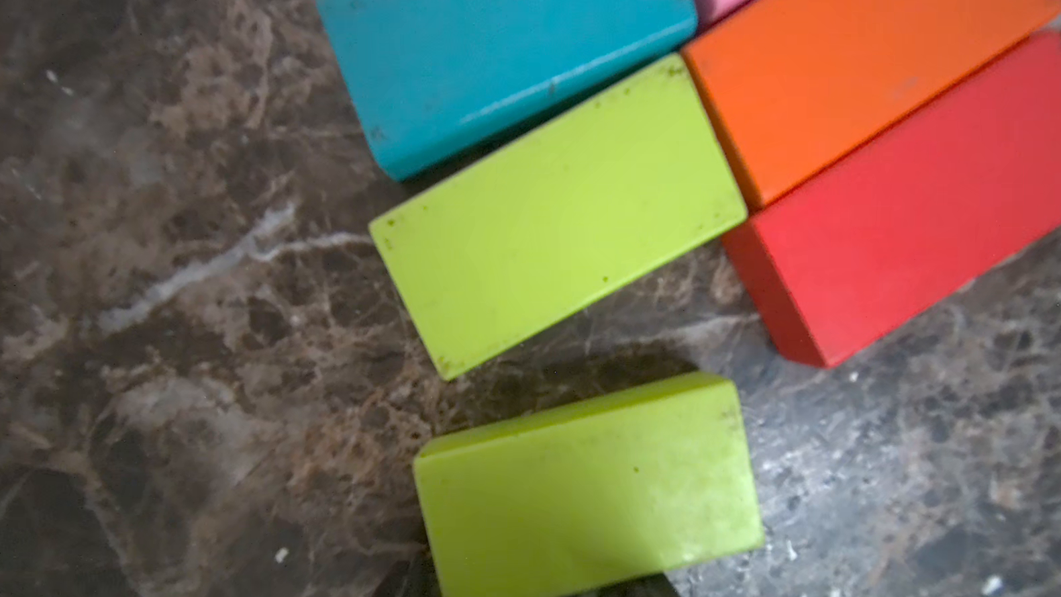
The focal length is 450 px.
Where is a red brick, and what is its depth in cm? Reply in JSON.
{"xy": [929, 206], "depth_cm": 7.8}
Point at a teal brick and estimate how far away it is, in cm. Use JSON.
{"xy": [507, 38], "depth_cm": 7.6}
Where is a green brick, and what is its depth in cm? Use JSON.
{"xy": [584, 491], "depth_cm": 8.1}
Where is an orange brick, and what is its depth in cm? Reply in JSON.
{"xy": [869, 52], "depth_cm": 7.6}
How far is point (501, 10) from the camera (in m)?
0.076
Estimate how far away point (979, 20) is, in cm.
7.6
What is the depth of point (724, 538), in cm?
8.2
